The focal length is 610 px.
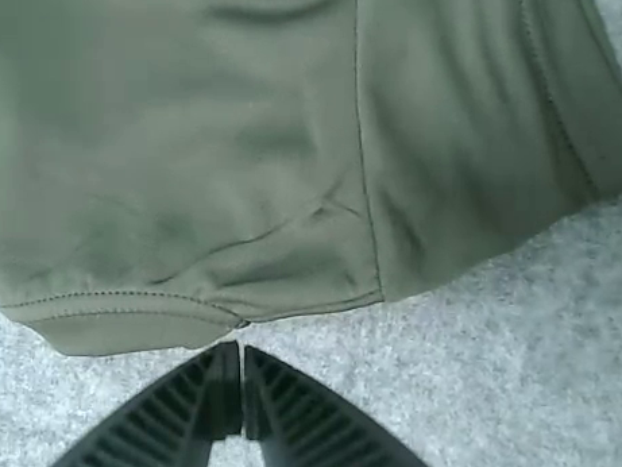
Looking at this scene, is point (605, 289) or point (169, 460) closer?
point (169, 460)

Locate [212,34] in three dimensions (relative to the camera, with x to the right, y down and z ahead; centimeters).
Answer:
(-3.5, -7.0, 21.5)

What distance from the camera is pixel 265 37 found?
0.212m

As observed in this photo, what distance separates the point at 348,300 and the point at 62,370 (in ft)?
0.387

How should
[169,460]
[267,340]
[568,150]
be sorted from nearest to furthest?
[169,460], [568,150], [267,340]

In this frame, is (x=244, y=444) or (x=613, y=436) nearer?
(x=613, y=436)

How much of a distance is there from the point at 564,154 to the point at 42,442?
0.717ft

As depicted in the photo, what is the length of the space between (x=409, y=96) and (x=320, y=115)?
1.17 inches

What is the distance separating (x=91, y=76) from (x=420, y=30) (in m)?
0.115

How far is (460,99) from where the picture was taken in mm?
203

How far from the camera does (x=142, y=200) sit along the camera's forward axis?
214mm

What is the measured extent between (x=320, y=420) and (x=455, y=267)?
10.9 cm

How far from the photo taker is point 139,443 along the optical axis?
0.094 meters

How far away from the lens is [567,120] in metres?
0.195

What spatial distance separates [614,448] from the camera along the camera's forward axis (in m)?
0.199

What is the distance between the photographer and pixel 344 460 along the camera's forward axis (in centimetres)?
9.2

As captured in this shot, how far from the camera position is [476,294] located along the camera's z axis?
205mm

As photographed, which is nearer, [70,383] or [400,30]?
[400,30]

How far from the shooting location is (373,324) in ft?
0.693

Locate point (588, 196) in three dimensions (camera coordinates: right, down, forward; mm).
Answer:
(86, -11, 196)

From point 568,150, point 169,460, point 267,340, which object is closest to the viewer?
point 169,460

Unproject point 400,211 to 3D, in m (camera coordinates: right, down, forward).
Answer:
(0.029, -0.007, 0.200)
